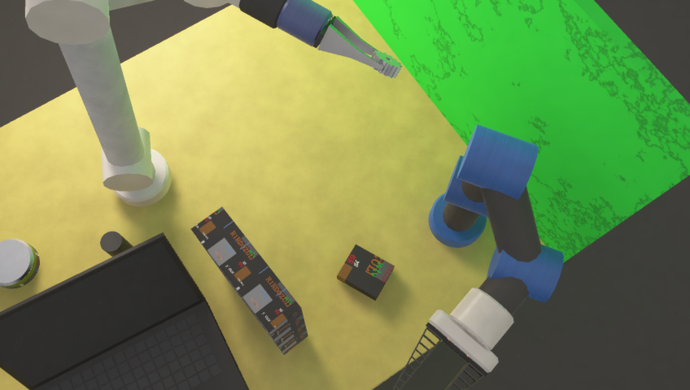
**Tell me: the cylinder at x=114, y=243 or the box at x=252, y=279, which is nearer the camera?**
The box.

**Looking at this photo, would you say the surface at x=301, y=139 is nearer to the camera than the gear at x=387, y=63? (Y/N)**
N.

**Tell me how far it is between the box at x=252, y=279 and the gear at x=387, y=63.**
About 36.0 cm.

**Report the depth value at the surface at x=188, y=183.**
About 123.4 cm.

**How far does the surface at x=188, y=183 sit from the cylinder at x=114, y=243?**
About 18.8 cm.

**Checking: how far is the surface at x=457, y=107 from my camera right now?**
About 121.5 cm.

**From the camera's point of view, which is nearer: the surface at x=439, y=243 or the surface at x=625, y=223?**
The surface at x=439, y=243.

**Quick check: how far is the surface at x=625, y=223 from the surface at x=301, y=139?**
About 121.9 cm.

